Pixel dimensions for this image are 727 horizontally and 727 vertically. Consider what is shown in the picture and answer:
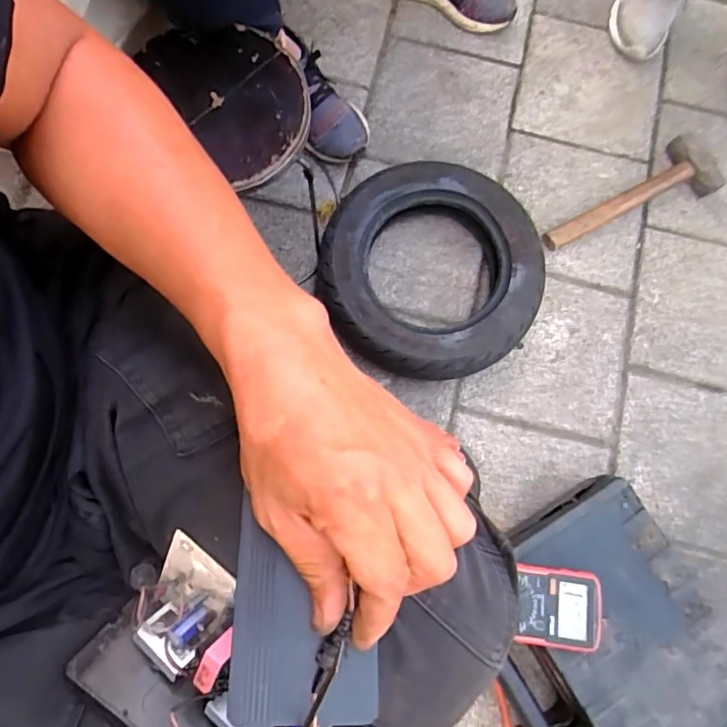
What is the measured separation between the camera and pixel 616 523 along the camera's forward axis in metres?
0.69

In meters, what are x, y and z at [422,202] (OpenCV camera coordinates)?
(0.090, -0.244, 0.808)

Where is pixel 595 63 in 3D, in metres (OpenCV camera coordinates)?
(0.404, -0.524, 0.929)

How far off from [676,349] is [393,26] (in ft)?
2.43

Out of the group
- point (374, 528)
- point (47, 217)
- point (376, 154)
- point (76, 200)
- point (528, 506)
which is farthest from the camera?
point (376, 154)

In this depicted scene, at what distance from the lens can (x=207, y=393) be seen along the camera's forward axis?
0.34 meters

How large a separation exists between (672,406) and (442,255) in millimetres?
425

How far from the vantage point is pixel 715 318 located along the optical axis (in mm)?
852

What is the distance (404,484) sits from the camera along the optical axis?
25.0 cm

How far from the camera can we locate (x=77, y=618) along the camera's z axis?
33.0 centimetres

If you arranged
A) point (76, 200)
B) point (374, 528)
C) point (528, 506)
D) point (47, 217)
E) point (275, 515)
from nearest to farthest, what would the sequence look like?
point (374, 528) → point (275, 515) → point (76, 200) → point (47, 217) → point (528, 506)

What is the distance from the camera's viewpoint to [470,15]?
0.92m

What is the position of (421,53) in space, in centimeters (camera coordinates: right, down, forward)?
(10.2, -54.4, 93.5)

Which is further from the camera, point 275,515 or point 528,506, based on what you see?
point 528,506

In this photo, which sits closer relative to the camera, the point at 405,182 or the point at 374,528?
the point at 374,528

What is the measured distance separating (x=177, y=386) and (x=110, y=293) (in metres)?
0.09

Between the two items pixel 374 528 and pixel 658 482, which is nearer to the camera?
pixel 374 528

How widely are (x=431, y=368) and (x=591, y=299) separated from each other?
0.31 metres

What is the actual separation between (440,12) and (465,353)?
0.62m

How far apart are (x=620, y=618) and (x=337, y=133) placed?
78.5cm

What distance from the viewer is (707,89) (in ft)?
3.02

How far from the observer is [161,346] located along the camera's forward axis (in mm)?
339

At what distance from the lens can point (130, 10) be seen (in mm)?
592
